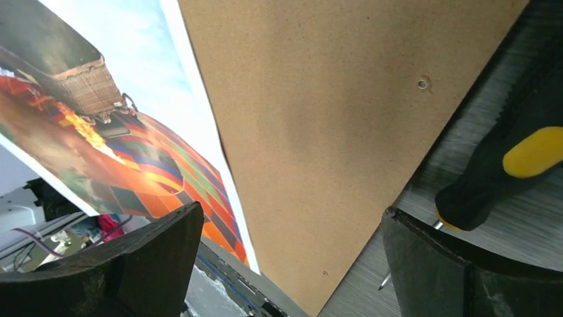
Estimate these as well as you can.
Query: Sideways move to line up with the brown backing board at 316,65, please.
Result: Right by 1.1 centimetres.
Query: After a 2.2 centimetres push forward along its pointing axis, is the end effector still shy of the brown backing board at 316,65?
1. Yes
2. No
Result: 1. Yes
